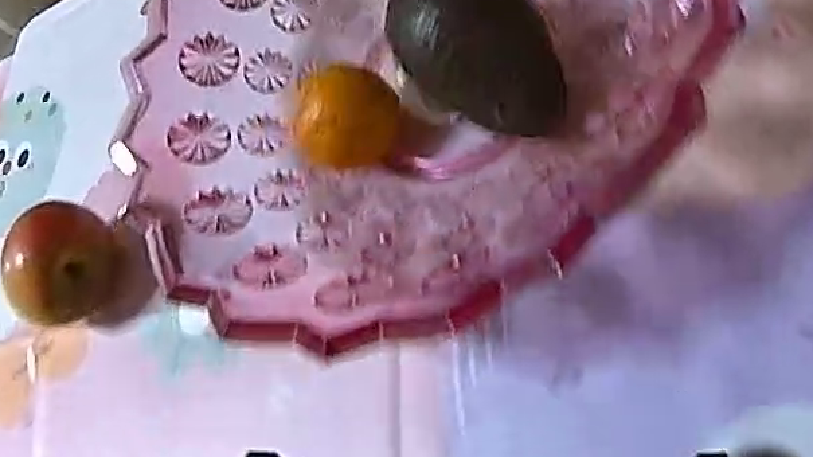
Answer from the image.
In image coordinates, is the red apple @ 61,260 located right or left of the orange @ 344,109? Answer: Left
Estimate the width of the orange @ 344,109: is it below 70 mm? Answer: Yes
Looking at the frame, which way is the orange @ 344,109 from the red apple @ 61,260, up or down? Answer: Up
